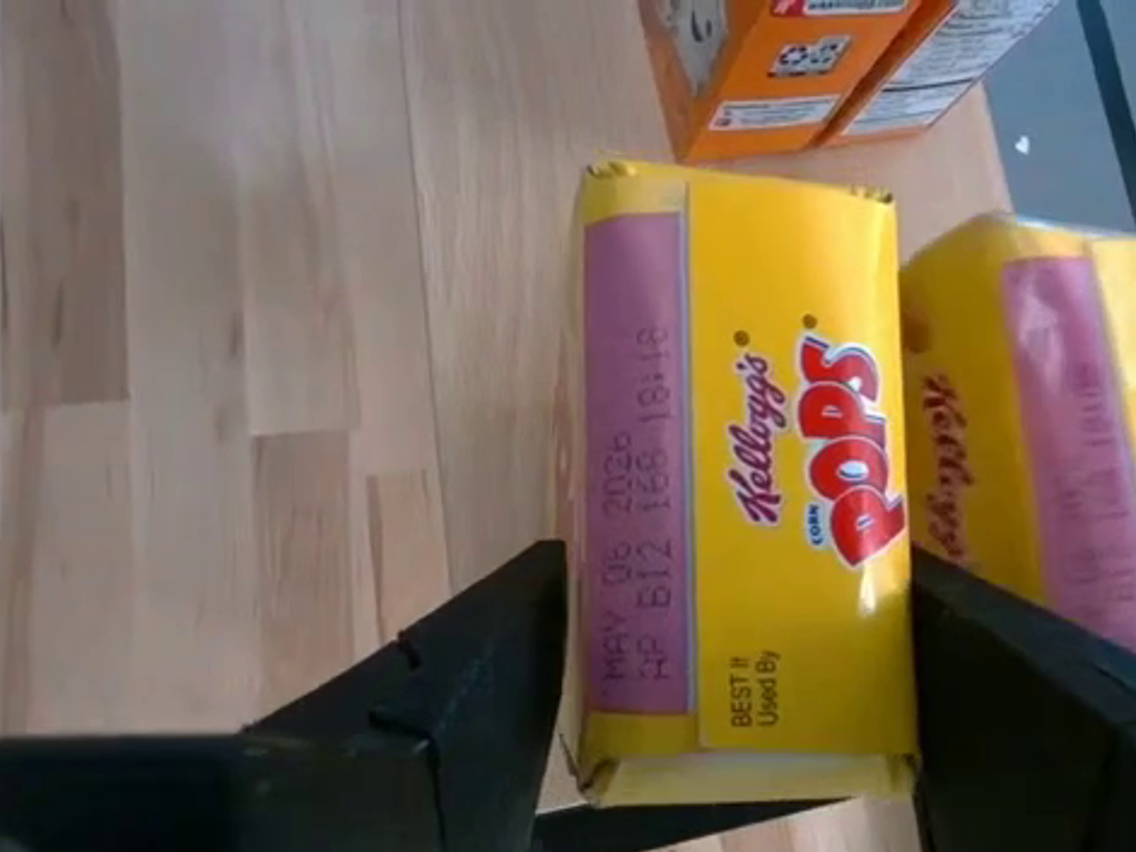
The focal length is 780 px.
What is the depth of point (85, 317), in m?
0.316
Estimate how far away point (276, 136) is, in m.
0.353
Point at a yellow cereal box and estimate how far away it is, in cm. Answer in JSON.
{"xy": [732, 505], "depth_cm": 8.5}
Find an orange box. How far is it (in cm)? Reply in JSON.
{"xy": [760, 61], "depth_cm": 18.8}
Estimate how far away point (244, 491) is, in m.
0.320
